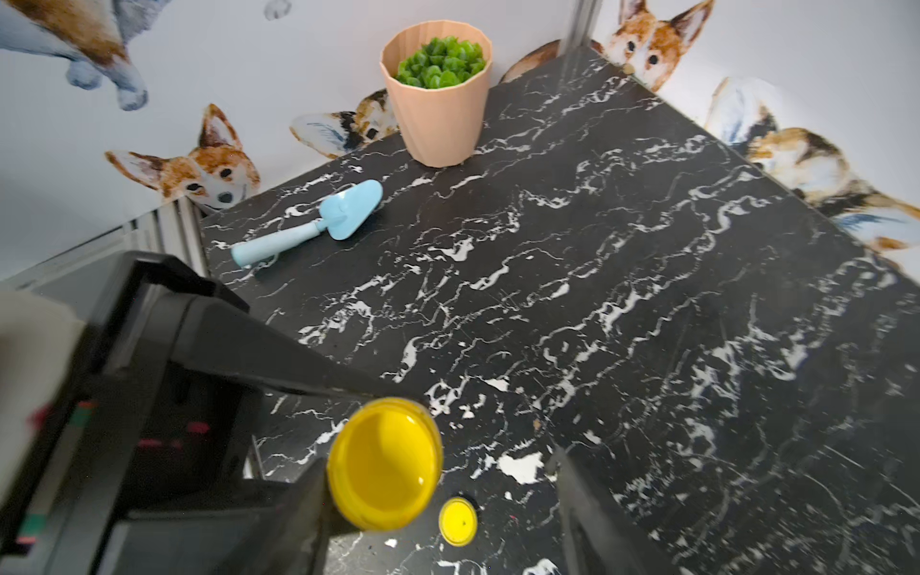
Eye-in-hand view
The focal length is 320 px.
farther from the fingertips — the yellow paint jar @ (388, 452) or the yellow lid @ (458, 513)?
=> yellow lid
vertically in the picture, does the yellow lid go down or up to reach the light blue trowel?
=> up
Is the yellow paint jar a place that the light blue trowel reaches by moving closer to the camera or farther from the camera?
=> closer
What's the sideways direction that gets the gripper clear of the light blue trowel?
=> right
